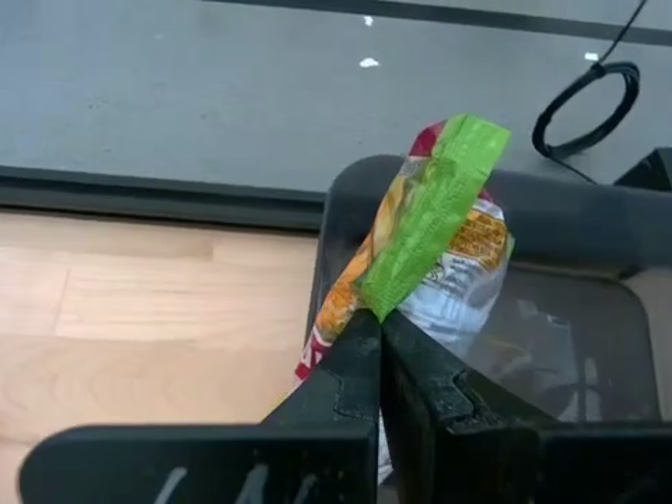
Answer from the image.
**Question:** What's the camera's distance to the green-edged Maruchan packet located at column 436, row 230?
**Answer:** 10.2 cm

**Question:** Give the 3D distance separating point column 349, row 67 and the green-edged Maruchan packet located at column 436, row 230.
**Answer:** 136.0 cm

**Question:** From the camera, how far is point column 132, row 413?
**Answer:** 21.4 cm

**Question:** Give me the range from the camera to point column 349, row 67.
**Answer:** 134.9 cm

**Question:** checking depth order, point column 311, row 128 or point column 580, row 254 nearer the camera?
**Answer:** point column 580, row 254

